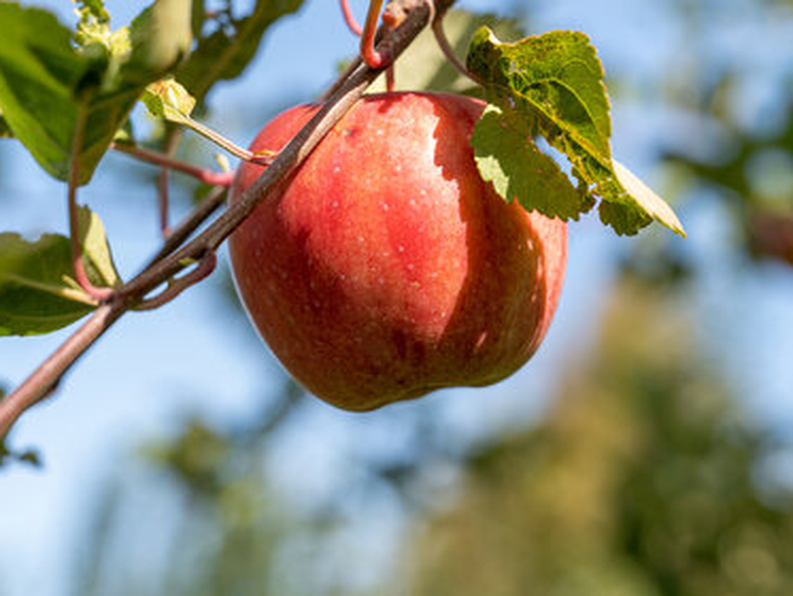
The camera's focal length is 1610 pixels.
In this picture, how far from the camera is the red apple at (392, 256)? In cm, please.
It's 38.4 cm away.
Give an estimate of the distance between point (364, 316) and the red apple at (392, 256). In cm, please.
Somewhere around 1.7 cm.
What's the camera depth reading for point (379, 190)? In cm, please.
Looks like 38.4 cm.
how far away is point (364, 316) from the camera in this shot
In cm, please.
Around 38.8 cm.
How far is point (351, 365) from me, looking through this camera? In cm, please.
It's about 39.7 cm away.
